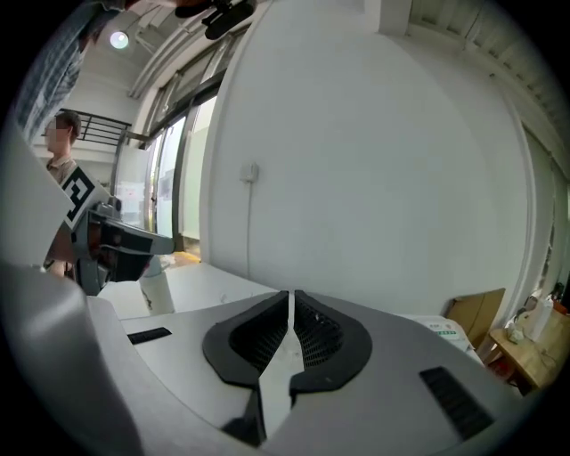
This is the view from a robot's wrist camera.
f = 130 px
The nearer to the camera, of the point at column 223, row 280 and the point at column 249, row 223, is the point at column 223, row 280.
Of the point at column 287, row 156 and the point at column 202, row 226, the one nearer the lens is the point at column 287, row 156.
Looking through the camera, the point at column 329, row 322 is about 0.066 m away.
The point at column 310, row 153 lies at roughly 0.535 m from the camera.
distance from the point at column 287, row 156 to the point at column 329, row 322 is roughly 0.630 m
